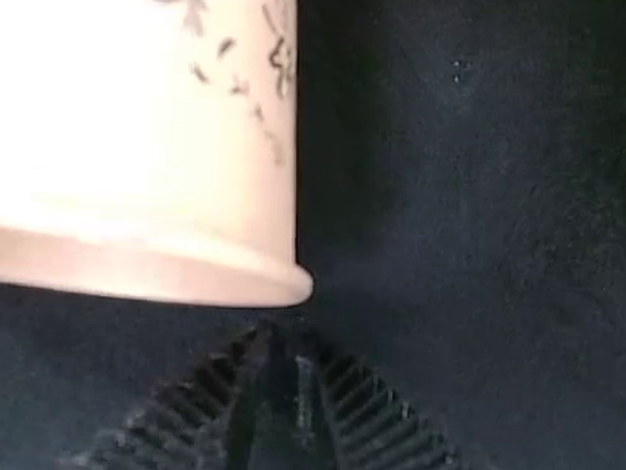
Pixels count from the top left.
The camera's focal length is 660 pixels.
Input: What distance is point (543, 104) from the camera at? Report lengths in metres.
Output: I'd estimate 0.149m.
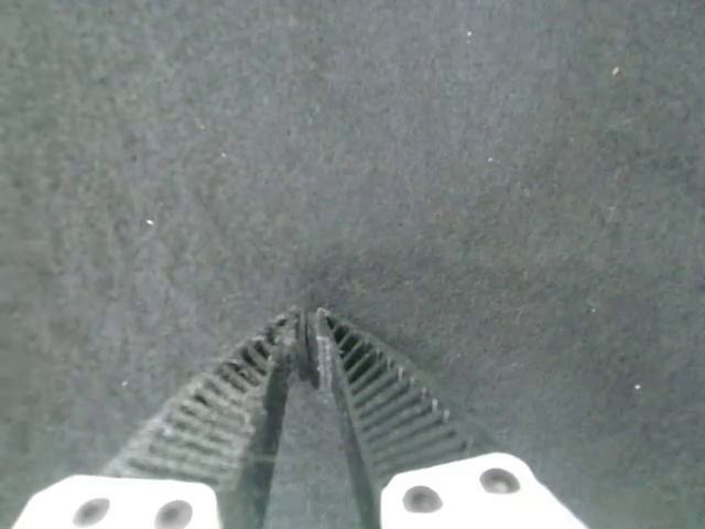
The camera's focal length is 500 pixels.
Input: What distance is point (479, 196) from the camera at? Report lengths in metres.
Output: I'd estimate 0.146m.
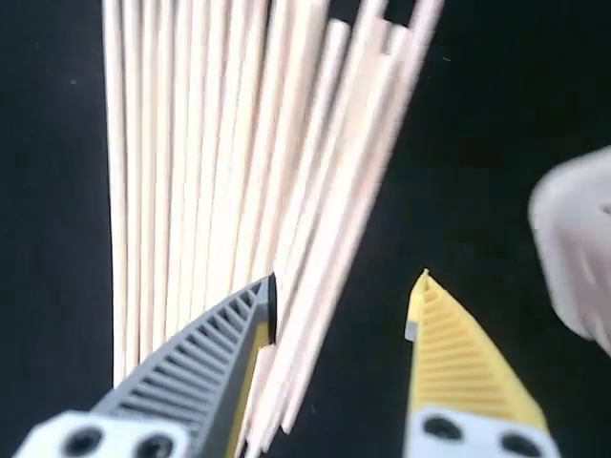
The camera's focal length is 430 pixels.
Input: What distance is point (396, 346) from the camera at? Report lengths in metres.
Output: I'd estimate 0.188m.
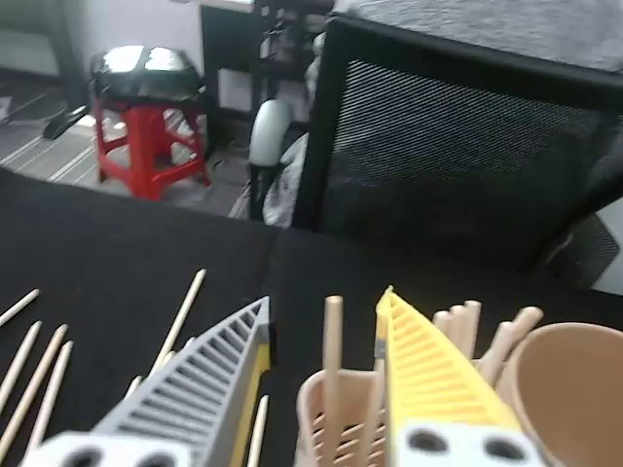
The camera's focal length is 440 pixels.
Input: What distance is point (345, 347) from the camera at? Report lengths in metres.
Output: I'd estimate 0.381m.
